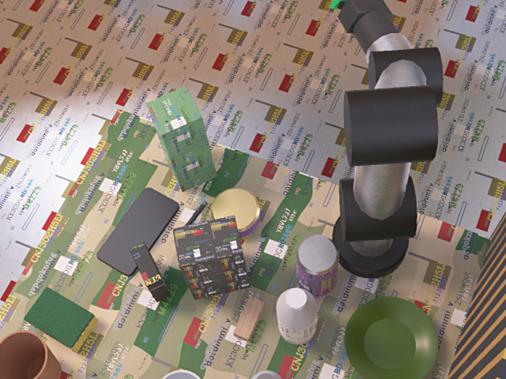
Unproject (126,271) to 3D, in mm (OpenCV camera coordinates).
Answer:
(-216, 140, 1234)

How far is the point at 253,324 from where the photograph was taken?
1167 millimetres

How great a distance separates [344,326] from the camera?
46.28 inches

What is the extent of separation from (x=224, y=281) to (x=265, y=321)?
100 mm

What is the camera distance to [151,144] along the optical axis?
135.0 centimetres

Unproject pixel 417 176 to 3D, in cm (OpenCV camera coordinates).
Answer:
(50.2, -4.0, 220.5)

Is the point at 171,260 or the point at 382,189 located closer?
the point at 382,189

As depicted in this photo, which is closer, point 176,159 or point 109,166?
point 176,159

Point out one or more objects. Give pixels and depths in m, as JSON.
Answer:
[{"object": "can", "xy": [239, 207], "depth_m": 1.243}, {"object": "phone", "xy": [137, 230], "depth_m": 1.266}]

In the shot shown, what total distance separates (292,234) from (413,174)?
105.5 cm

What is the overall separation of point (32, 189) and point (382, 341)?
4.784 ft

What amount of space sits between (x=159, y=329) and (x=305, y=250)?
0.287 metres

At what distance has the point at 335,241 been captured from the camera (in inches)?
47.39

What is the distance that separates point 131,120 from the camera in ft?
4.515

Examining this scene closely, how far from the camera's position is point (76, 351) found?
118.2 cm

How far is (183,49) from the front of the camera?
2475 mm

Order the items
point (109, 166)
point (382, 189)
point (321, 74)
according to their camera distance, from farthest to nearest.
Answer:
point (321, 74)
point (109, 166)
point (382, 189)

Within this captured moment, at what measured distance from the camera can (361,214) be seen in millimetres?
1055
